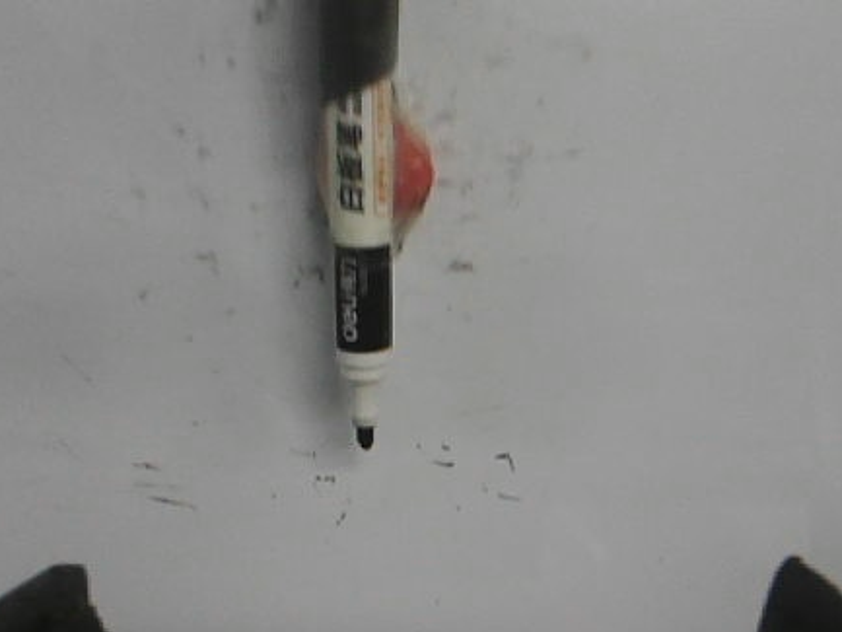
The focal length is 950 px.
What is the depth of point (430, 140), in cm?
24.6
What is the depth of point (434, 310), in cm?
26.6
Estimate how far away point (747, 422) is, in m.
0.286
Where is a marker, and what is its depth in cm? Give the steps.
Location: (352, 59)
Opposite edges: (329, 224), (391, 224)
Size in pixels = 391 - 329 = 62 px
Real size ≈ 1.5 cm
Distance from the camera = focal length · real size / size in pixels = 950 · 1.5 / 62 = 23.0 cm
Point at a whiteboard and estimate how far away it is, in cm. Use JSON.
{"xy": [734, 271], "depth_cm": 26.7}
